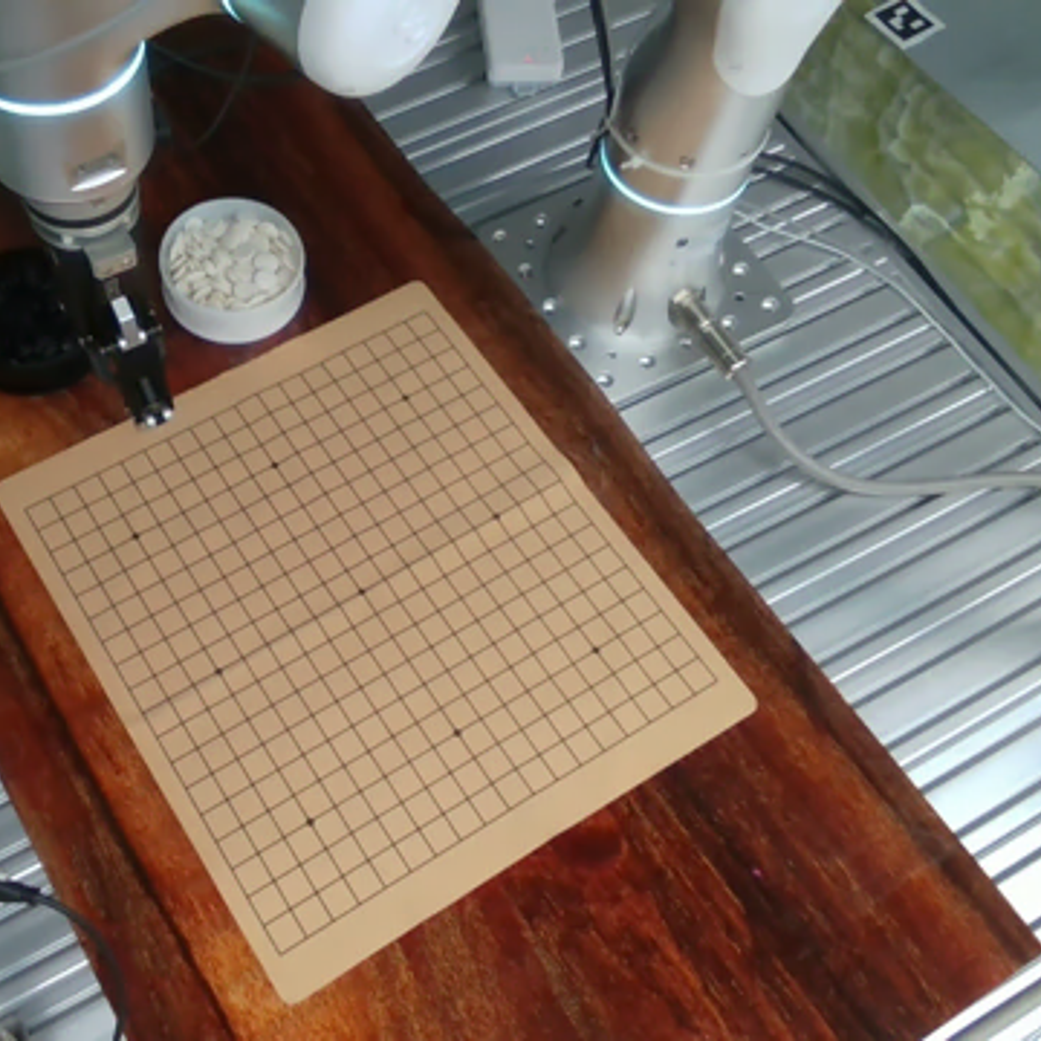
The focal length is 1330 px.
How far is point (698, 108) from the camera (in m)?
0.981
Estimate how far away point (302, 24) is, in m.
0.619
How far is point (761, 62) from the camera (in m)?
0.934
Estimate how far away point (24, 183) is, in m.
0.731
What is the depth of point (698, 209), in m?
1.073
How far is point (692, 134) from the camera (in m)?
1.003
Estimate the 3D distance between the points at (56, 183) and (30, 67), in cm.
8.3
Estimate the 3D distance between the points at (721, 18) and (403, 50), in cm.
35.7
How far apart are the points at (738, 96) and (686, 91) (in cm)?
3.7
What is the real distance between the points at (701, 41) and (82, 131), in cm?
47.5
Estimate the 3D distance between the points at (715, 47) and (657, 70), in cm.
6.4
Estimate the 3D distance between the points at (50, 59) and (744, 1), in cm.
48.0
